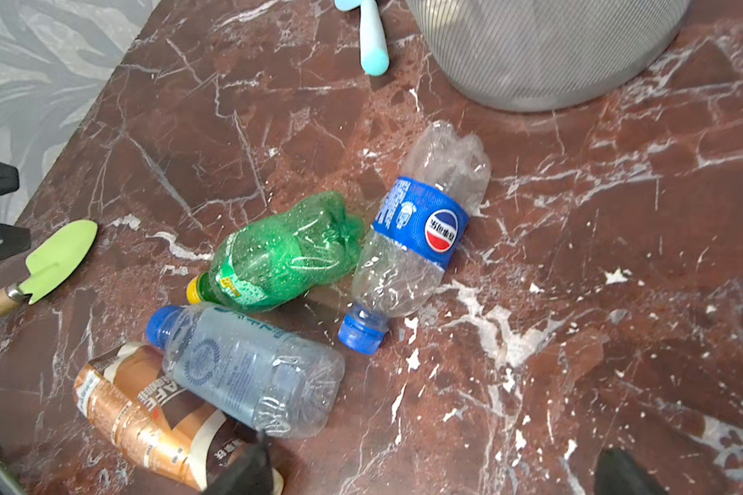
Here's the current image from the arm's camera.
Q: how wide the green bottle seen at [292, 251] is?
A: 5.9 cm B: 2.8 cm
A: A
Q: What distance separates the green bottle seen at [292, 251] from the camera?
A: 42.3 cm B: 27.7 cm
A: B
